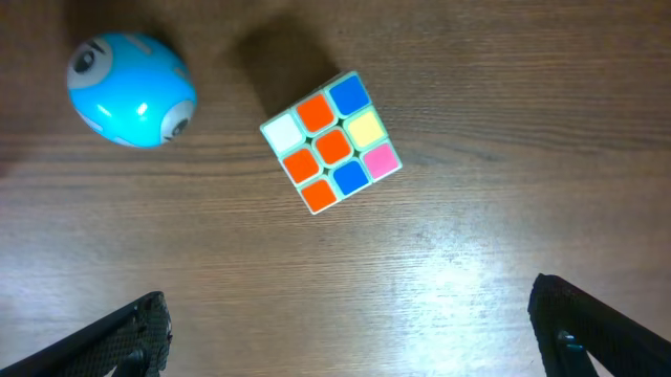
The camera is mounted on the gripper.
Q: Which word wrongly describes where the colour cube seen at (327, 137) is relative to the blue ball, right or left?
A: Left.
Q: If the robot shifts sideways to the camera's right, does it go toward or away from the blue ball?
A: Away from.
